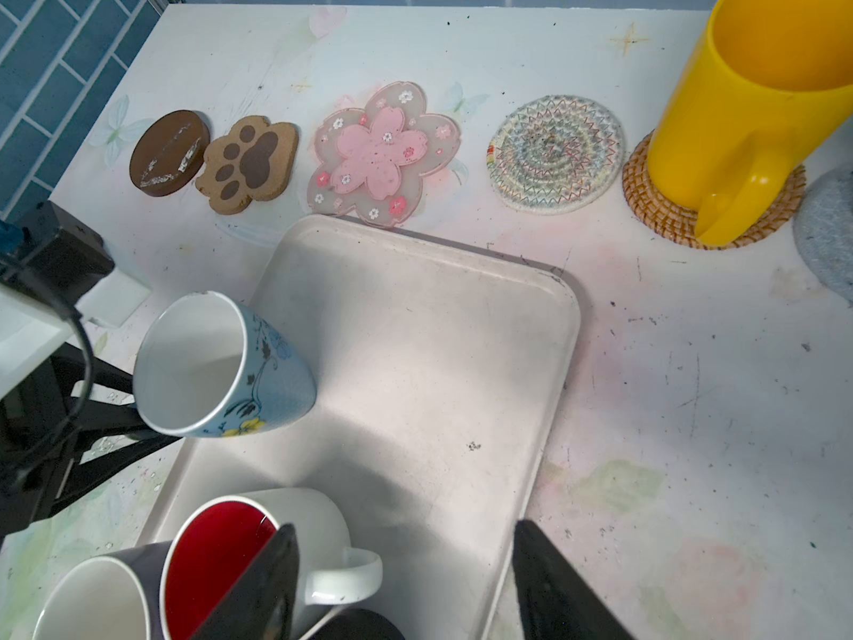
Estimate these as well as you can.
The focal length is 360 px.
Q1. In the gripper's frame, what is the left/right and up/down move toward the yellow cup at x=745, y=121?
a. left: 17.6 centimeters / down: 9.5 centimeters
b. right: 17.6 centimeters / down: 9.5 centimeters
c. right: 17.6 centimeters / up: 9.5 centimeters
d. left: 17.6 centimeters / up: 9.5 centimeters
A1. c. right: 17.6 centimeters / up: 9.5 centimeters

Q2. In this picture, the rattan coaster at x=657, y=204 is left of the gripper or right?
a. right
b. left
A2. a. right

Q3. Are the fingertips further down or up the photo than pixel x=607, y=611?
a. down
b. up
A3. b. up

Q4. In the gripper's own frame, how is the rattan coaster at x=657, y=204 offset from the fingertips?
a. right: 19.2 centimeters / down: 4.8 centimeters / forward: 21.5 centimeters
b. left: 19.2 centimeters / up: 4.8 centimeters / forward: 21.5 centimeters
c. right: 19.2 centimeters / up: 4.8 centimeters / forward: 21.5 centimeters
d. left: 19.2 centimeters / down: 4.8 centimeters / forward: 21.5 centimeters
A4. c. right: 19.2 centimeters / up: 4.8 centimeters / forward: 21.5 centimeters

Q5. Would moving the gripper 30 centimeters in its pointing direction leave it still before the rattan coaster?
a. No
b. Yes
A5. a. No

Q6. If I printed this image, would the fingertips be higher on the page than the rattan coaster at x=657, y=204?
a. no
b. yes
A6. a. no

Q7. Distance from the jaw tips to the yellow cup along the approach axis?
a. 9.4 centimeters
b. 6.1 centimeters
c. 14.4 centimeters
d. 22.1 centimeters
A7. c. 14.4 centimeters

